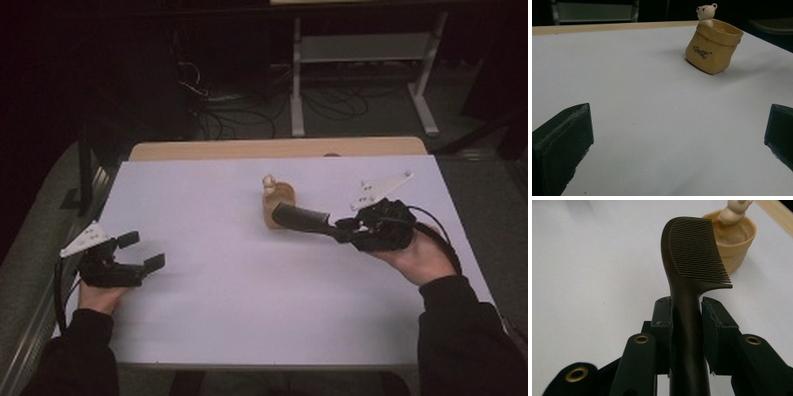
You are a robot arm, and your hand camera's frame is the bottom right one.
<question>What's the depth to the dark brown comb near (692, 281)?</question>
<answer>Approximately 11.0 centimetres</answer>
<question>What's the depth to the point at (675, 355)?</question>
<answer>Approximately 8.4 centimetres</answer>
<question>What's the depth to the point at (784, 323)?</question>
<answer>Approximately 24.8 centimetres</answer>
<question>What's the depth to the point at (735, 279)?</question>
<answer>Approximately 28.0 centimetres</answer>
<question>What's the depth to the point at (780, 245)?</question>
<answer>Approximately 32.2 centimetres</answer>
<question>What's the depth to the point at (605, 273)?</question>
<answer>Approximately 27.1 centimetres</answer>
